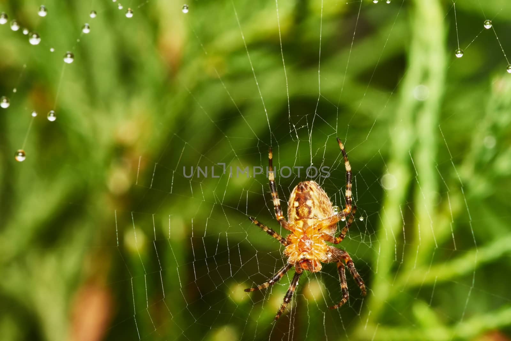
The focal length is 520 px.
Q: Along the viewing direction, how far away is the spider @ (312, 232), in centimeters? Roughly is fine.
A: Estimated at 7 cm.
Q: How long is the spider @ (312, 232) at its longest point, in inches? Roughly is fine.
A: Somewhere around 1 in.
